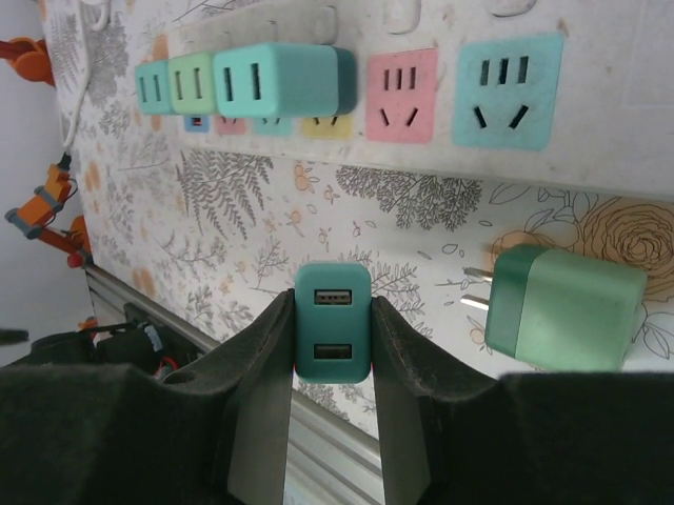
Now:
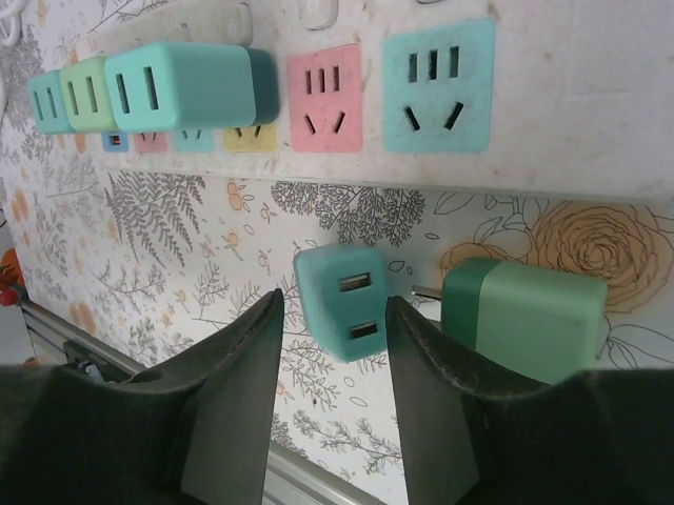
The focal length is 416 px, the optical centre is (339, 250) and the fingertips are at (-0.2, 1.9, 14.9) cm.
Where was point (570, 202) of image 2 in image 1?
[618, 198]
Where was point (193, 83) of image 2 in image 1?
[291, 78]
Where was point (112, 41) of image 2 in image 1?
[202, 32]
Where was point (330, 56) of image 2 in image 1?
[408, 58]
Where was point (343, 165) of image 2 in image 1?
[413, 155]
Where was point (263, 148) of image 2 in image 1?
[338, 136]
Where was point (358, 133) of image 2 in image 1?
[429, 127]
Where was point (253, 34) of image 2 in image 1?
[337, 34]
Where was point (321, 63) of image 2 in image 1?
[400, 64]
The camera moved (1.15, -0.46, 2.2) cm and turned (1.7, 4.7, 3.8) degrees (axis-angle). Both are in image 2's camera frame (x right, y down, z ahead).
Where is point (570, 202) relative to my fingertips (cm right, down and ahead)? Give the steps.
In image 1: (618, 198)
Lens distortion: small
With the camera's turn undone = (618, 198) rotated by (-1.7, -4.7, -3.8) degrees = (567, 196)
Shift in y = 196 - 202 = -6 px, too small to triangulate
Estimated depth ~ 13.0 cm
Right of the camera = (x - centre x) * depth / focal length = (570 - 339) * 13.0 / 416 = 7.2 cm
Down from the camera = (y - centre y) * depth / focal length = (202 - 250) * 13.0 / 416 = -1.5 cm
Offset = (right, down, depth) - fingertips = (7.2, -1.5, 13.0) - (-0.2, 1.9, 14.9) = (7.4, -3.4, -1.9) cm
Between the fingers? no
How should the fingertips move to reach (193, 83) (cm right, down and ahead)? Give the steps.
In image 1: (291, 78)
Lens distortion: small
With the camera's turn undone = (291, 78) rotated by (-1.7, -4.7, -3.8) degrees = (246, 95)
Shift in x = 246 - 193 = 53 px
Pixels from centre = 246 - 339 = -93 px
Depth = (focal length * move right - pixels from centre * move ahead) / shift = (416 * 1.15 - (-93) * 2.2) / 53 = (478.4 - (-204.6)) / 53 = 683 / 53 = 12.9 cm
Right of the camera = (x - centre x) * depth / focal length = (193 - 339) * 12.9 / 416 = -4.5 cm
Down from the camera = (y - centre y) * depth / focal length = (83 - 250) * 12.9 / 416 = -5.2 cm
Offset = (right, down, depth) - fingertips = (-4.5, -5.2, 12.9) - (-0.2, 1.9, 14.9) = (-4.3, -7.1, -2.0) cm
Between the fingers? no
